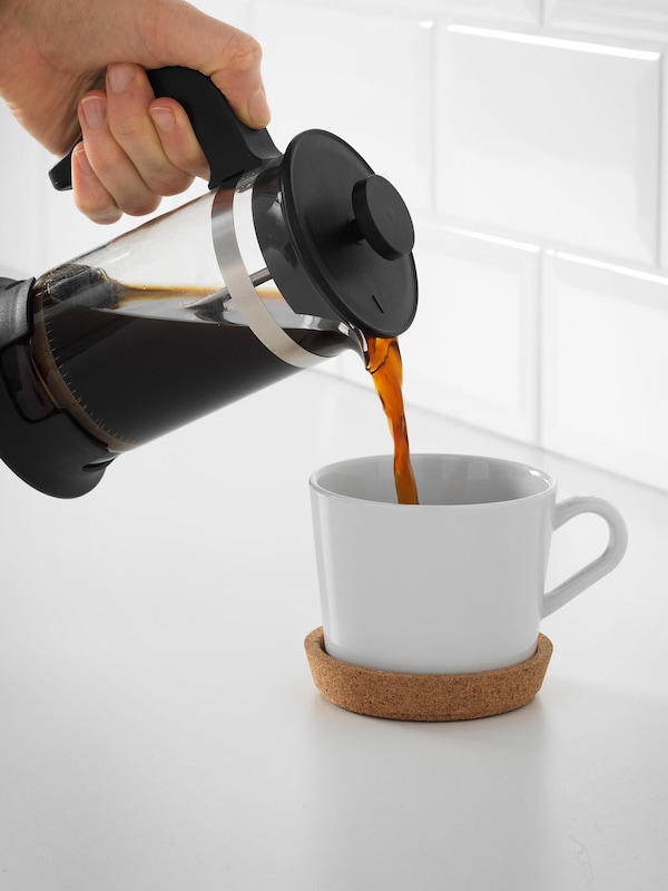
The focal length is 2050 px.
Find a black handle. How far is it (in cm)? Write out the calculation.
Location: (207, 128)
Endpoints: (49, 170), (265, 130)
Apparent size = √((265 − 49)² + (170 − 130)²) = 220 px
Real size ≈ 8.3 cm
Depth = focal length × real size / apparent size = 2050 × 8.3 / 220 = 77.3 cm
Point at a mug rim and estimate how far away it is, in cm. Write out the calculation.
Location: (429, 457)
Endpoints: (308, 479), (556, 481)
Apparent size = √((556 − 308)² + (481 − 479)²) = 248 px
Real size ≈ 9.3 cm
Depth = focal length × real size / apparent size = 2050 × 9.3 / 248 = 76.9 cm
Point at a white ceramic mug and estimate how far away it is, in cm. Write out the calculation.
Location: (443, 561)
Endpoints: (318, 573), (626, 544)
Apparent size = √((626 − 318)² + (573 − 544)²) = 309 px
Real size ≈ 11.3 cm
Depth = focal length × real size / apparent size = 2050 × 11.3 / 309 = 75.0 cm
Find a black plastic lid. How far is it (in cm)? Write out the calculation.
Location: (349, 233)
Endpoints: (302, 133), (395, 335)
Apparent size = √((395 − 302)² + (335 − 133)²) = 222 px
Real size ≈ 7.6 cm
Depth = focal length × real size / apparent size = 2050 × 7.6 / 222 = 70.2 cm
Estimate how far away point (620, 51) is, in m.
1.051
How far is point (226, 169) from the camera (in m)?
0.775
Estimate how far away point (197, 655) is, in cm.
82.4
